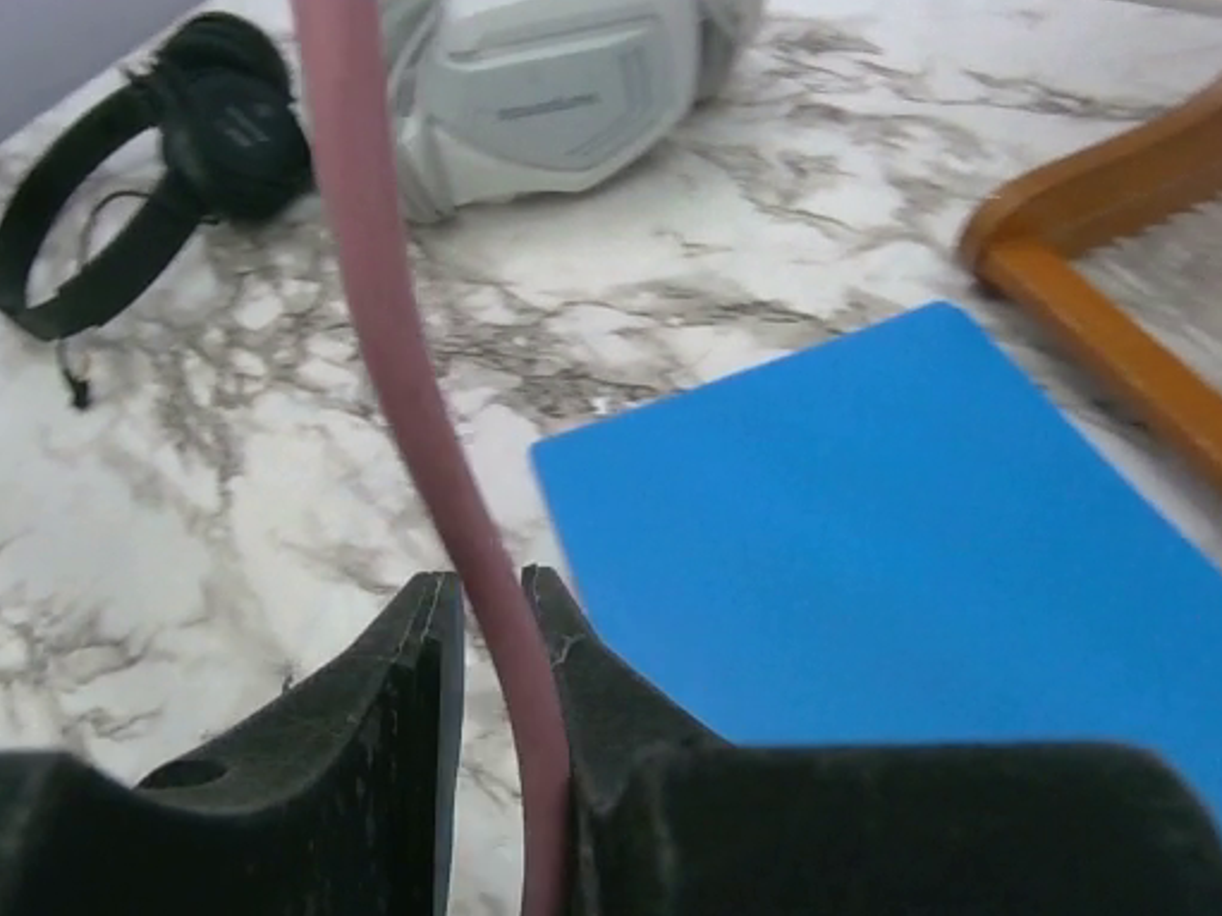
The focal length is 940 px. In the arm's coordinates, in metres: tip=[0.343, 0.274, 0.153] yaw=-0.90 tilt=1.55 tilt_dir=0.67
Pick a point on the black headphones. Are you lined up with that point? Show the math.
Black headphones: pixel (216, 92)
Where the gripper would land if it went straight down: (602, 849)
Gap right in the picture ≈ -0.151 m
Gap up in the picture ≈ 0.334 m
Picture right, in the arm's axes = (cos(yaw), sin(yaw)) = (cos(-0.90), sin(-0.90)) = (0.622, -0.783)
Picture up, in the arm's axes = (-sin(yaw), cos(yaw)) = (0.783, 0.622)
Move = gap right * picture right + gap up * picture up = -0.151 * (0.622, -0.783) + 0.334 * (0.783, 0.622) = (0.168, 0.326) m
Goal = tip + move = (0.343, 0.274) + (0.168, 0.326) = (0.511, 0.600) m
Length of the move = sqrt(0.168^2 + 0.326^2) = 0.367 m
Lined up (within 0.02 m)? 0.367 >= 0.02, so no
